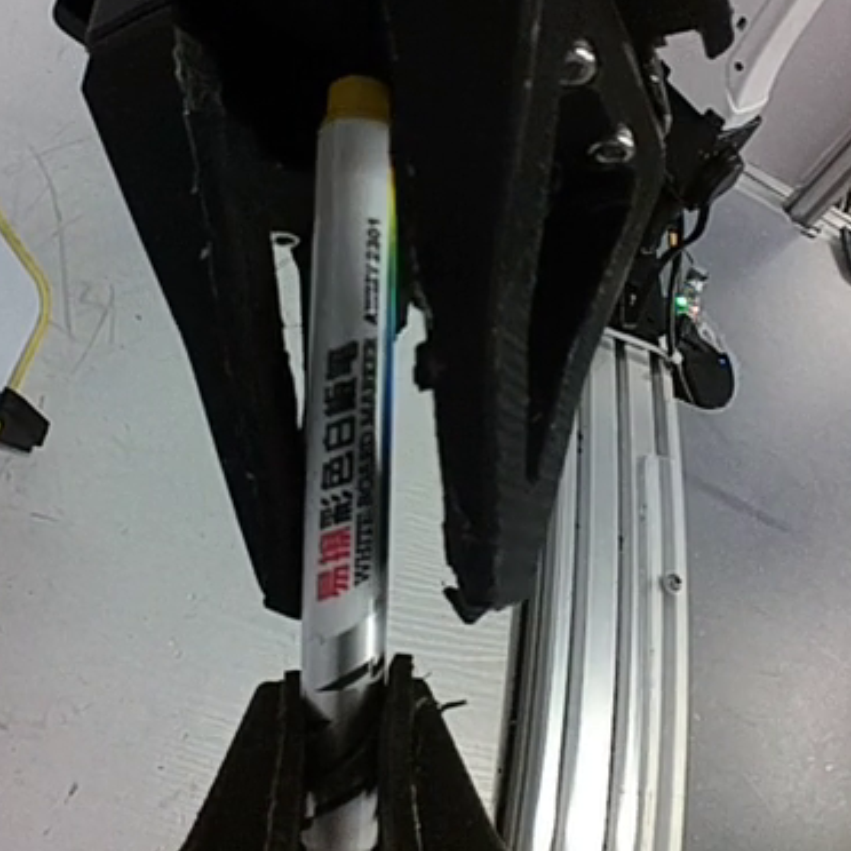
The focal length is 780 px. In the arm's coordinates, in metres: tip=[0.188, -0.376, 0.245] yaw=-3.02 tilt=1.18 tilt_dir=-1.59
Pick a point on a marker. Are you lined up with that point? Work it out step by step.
Marker: at (348, 371)
Spot straight below the gripper: (160, 807)
Error right in the image ≈ -0.010 m (as if seen from straight overhead; perspective puts the point's pixel right of the landing spot)
Error up in the image ≈ 0.033 m
Image right, in the arm's axes = (cos(yaw), sin(yaw)) = (cos(-3.02), sin(-3.02)) = (-0.993, -0.121)
Image up, in the arm's axes = (-sin(yaw), cos(yaw)) = (0.121, -0.993)
Move = error right × image right + error up × image up = -0.010 × (-0.993, -0.121) + 0.033 × (0.121, -0.993) = (0.014, -0.032) m
New position = tip + move = (0.188, -0.376) + (0.014, -0.032) = (0.202, -0.408) m
Length of the move = √(0.014² + (-0.032)²) = 0.035 m
Lined up (within 0.02 m)? 0.035 ≥ 0.02, so no
